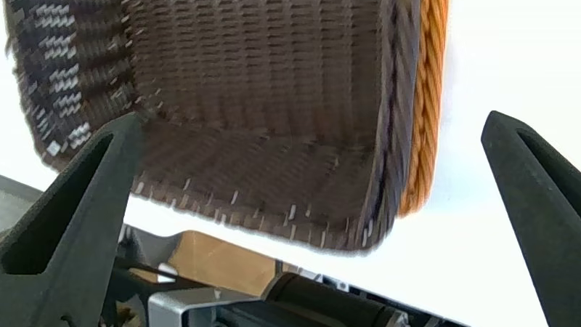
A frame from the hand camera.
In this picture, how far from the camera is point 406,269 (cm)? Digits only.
40.9

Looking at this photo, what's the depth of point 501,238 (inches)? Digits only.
14.4

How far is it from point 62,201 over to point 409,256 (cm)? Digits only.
35.2

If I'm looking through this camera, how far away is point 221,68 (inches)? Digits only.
14.9

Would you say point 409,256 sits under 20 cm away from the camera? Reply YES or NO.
NO

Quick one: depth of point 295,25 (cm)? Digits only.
33.9

